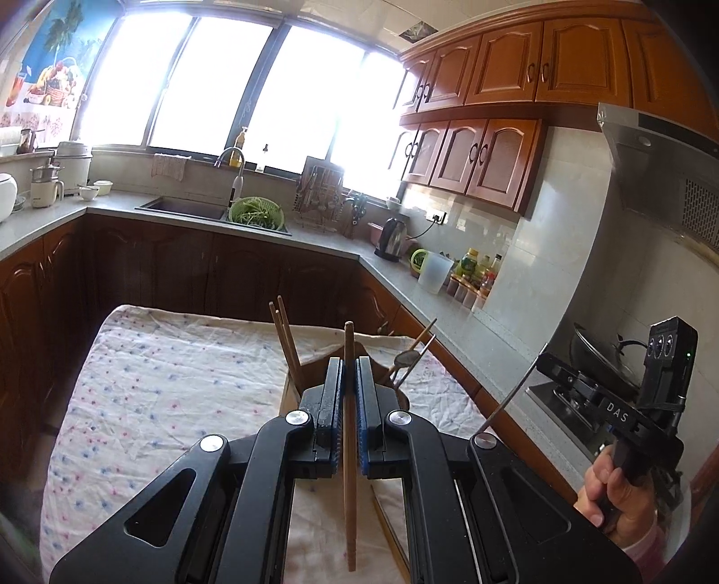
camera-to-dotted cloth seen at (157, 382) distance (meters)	0.36
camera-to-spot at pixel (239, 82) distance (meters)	1.39
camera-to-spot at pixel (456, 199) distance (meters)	1.57
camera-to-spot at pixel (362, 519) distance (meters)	0.27
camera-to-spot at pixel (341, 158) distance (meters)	1.86
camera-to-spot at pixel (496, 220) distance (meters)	1.27
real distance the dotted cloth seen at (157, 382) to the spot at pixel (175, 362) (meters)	0.06
